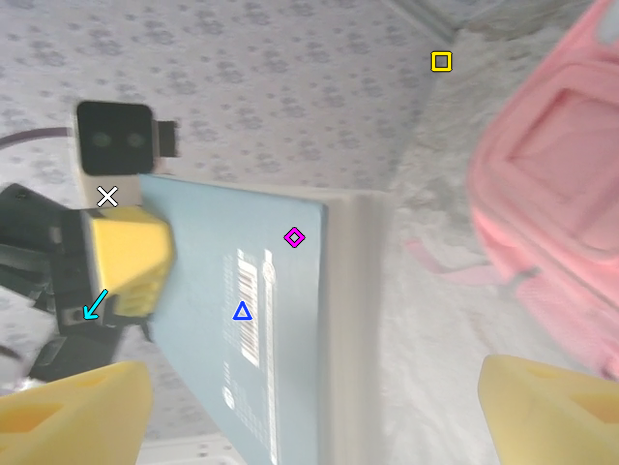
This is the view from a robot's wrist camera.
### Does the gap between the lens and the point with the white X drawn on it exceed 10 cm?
yes

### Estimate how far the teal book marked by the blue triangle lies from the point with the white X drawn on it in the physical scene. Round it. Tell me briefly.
roughly 15 cm

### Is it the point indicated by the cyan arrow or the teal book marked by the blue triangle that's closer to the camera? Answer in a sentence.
It looks like the teal book marked by the blue triangle is nearer.

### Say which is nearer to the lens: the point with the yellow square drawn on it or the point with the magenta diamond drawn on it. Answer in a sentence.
The point with the magenta diamond drawn on it, it seems.

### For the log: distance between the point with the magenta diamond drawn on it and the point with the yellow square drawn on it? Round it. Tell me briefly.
Somewhere around 85 cm.

